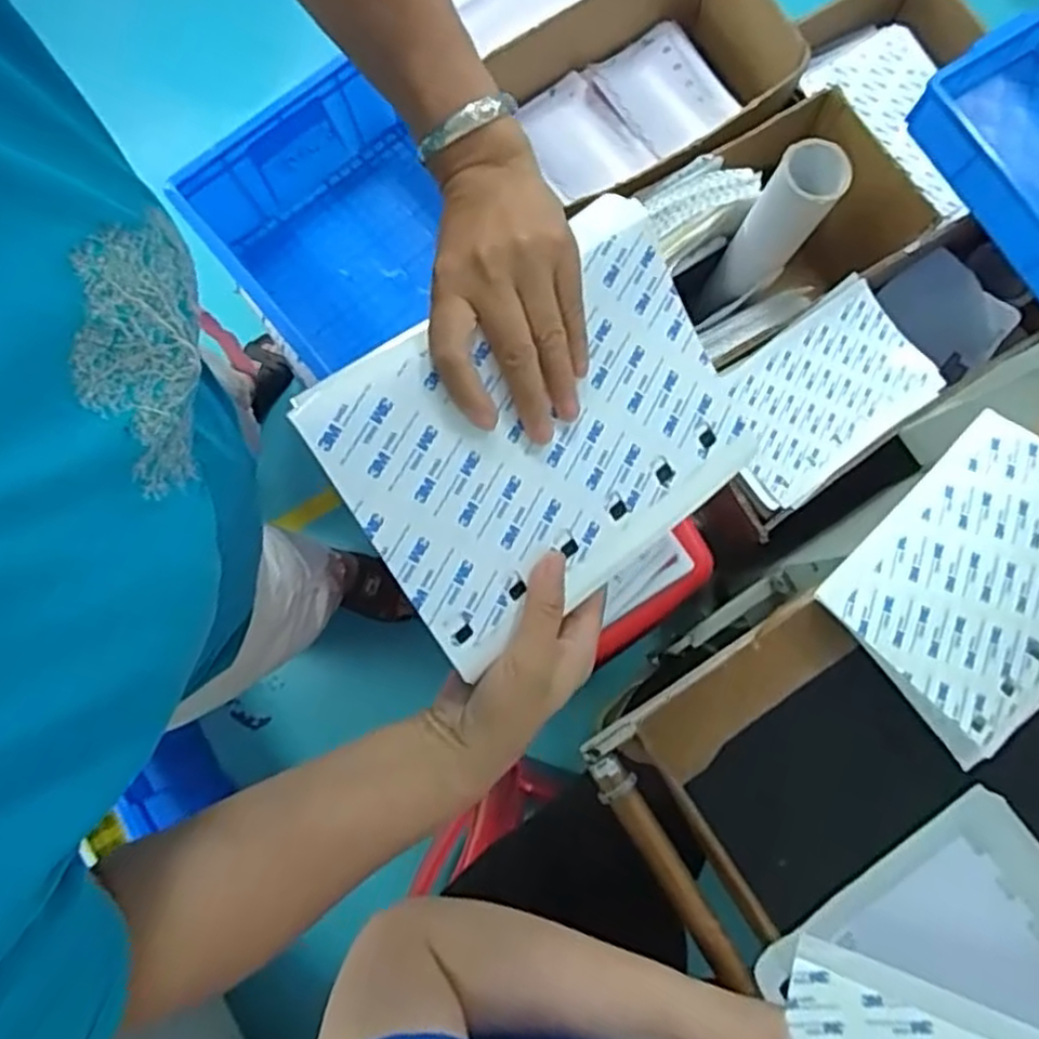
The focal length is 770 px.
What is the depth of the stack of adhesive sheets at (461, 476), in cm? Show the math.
Endpoints: (373, 548), (699, 336)
True size: about 21.3 cm
Size in the image = sqrt((699 - 373)^2 + (548 - 336)^2) = 389 px
Distance from the camera = focal length * true size / size in the image = 770 * 21.3 / 389 = 42.2 cm
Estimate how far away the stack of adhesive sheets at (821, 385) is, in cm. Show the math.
Endpoints: (743, 487), (918, 348)
True size: about 28.5 cm
Size in the image = sqrt((918 - 743)^2 + (487 - 348)^2) = 223 px
Distance from the camera = focal length * true size / size in the image = 770 * 28.5 / 223 = 98.4 cm
